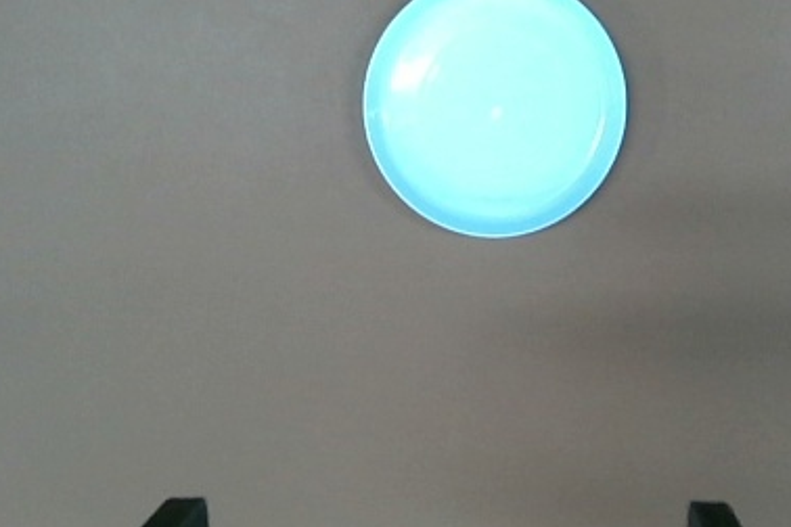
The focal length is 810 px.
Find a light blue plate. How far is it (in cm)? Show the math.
Pixel: (494, 97)
Edge pixels: (365, 104), (624, 104)
Apparent size = 624 - 365 = 259 px
Actual size ≈ 18.4 cm
Distance from the camera = focal length * actual size / apparent size = 810 * 18.4 / 259 = 57.5 cm
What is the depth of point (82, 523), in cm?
63.7
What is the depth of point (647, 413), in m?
0.62
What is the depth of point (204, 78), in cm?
58.6
